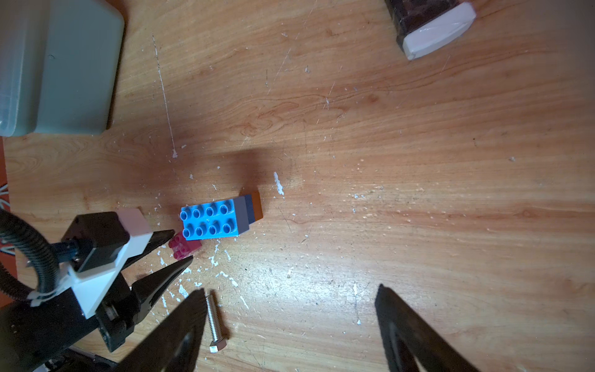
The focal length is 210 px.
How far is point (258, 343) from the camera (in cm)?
27.5
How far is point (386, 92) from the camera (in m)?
0.209
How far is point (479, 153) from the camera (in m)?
0.185
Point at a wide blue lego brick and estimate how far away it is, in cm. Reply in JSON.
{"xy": [215, 220], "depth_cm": 19.5}
